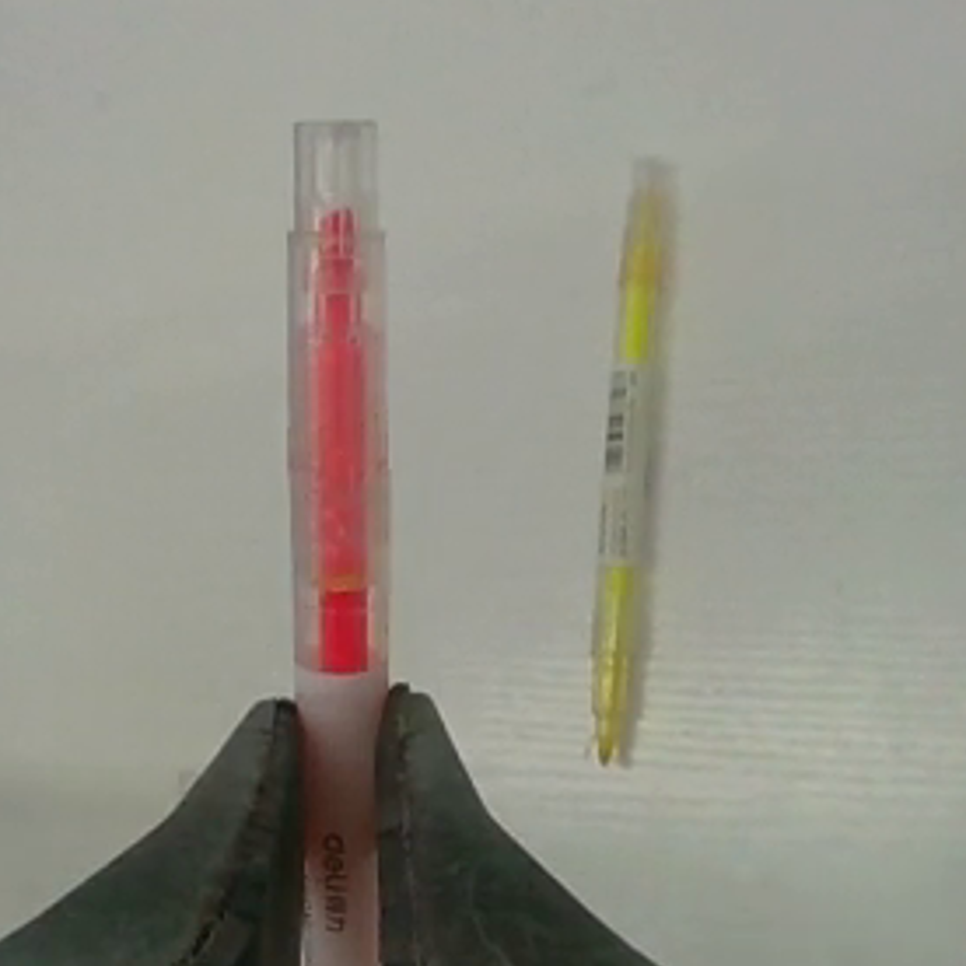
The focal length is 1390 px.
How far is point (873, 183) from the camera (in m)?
0.30
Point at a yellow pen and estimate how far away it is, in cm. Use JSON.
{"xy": [624, 488], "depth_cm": 31.9}
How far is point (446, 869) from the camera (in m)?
0.09
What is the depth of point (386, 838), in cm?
10.1
